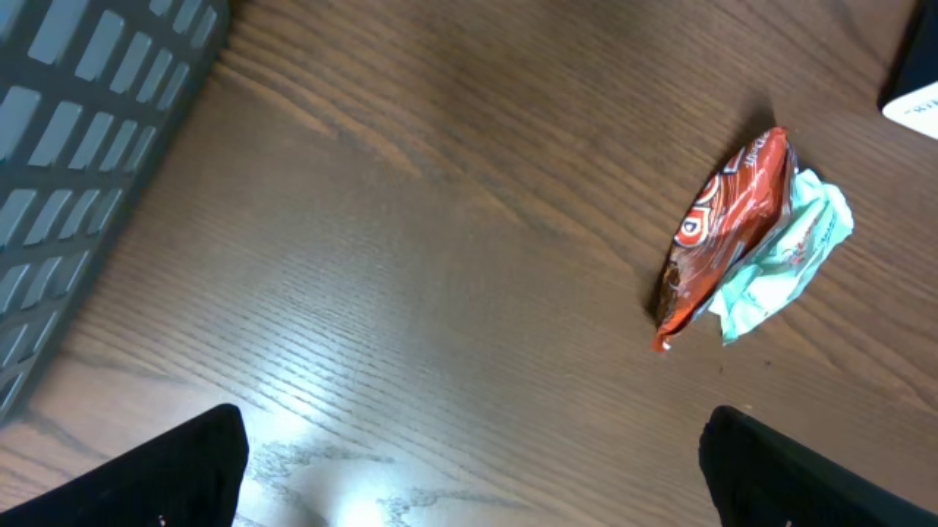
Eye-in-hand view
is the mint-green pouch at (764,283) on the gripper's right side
yes
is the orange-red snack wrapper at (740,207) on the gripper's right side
yes
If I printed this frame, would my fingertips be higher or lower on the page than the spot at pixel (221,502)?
The fingertips are higher in the frame.
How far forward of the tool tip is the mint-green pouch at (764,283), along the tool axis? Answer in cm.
About 19.5 centimetres, forward only.
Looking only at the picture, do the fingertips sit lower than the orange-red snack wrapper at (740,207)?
Yes.
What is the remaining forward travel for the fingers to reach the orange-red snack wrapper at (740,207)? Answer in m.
0.226 metres.
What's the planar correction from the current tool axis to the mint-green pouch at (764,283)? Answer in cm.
The sideways and vertical offset from the gripper's axis to the mint-green pouch at (764,283) is 18.6 centimetres to the right and 7.1 centimetres down.
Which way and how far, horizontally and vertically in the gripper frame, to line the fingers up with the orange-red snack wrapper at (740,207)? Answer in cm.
You'd move 17.6 centimetres to the right and 3.1 centimetres down.
